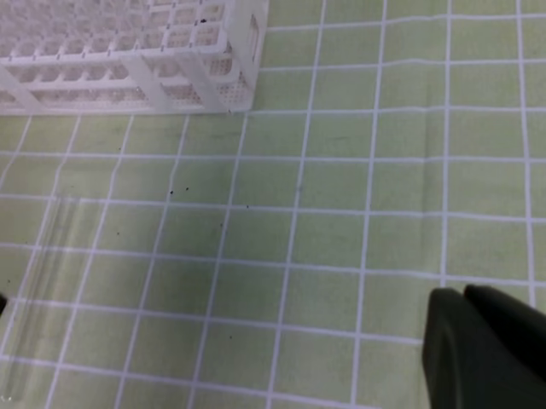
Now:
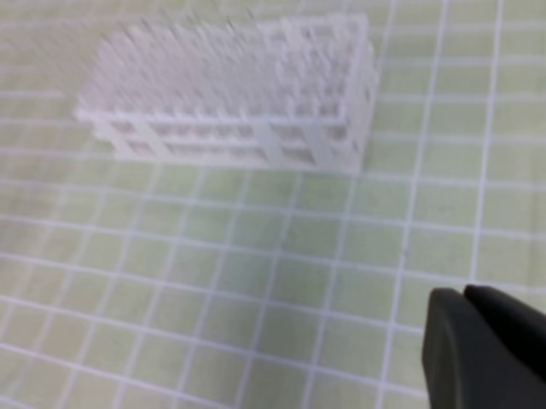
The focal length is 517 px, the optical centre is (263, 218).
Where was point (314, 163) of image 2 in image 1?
[200, 102]
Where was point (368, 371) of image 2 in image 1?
[265, 317]
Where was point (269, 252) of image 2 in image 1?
[156, 202]
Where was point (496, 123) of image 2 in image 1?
[387, 47]
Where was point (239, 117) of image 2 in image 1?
[107, 49]
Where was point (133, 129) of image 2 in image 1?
out of view
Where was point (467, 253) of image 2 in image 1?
[362, 183]
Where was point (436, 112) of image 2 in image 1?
[327, 39]
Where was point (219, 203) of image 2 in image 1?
[100, 153]
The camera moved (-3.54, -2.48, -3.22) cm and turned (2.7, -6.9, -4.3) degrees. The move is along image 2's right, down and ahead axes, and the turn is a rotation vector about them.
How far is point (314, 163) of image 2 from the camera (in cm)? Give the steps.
In image 1: (200, 102)
Lens distortion: small
Corrected for the turn = (200, 102) rotated by (-2.7, 6.9, 4.3) degrees = (271, 126)
Disparity in x = 271 - 314 = -43 px
Pixels from centre = 271 - 263 = 8 px
Depth = (focal length * move right - pixels from centre * move ahead) / disparity = (517 * (-3.54) - 8 * (-3.22)) / (-43) = (-1830.18 - (-25.76)) / (-43) = -1804.42 / (-43) = 42.0 cm
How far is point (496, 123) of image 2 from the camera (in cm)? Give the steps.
In image 1: (387, 47)
Lens distortion: small
Corrected for the turn = (387, 47) rotated by (-2.7, 6.9, 4.3) degrees = (465, 80)
Disparity in y = 80 - 123 = -43 px
Pixels from centre = 80 - 218 = -138 px
Depth = (focal length * move down - pixels from centre * move ahead) / disparity = (517 * (-2.48) - (-138) * (-3.22)) / (-43) = (-1282.16 - 444.36) / (-43) = -1726.52 / (-43) = 40.2 cm
